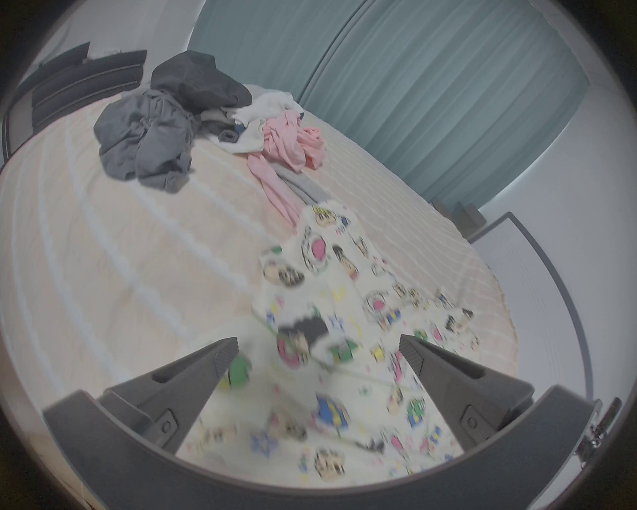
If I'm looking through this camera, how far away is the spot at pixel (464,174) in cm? 108.1
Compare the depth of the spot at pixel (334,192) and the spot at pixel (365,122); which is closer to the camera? spot at pixel (334,192)
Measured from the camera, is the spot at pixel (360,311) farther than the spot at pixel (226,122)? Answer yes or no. no
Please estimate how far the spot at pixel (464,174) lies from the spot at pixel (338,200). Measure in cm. 146.8
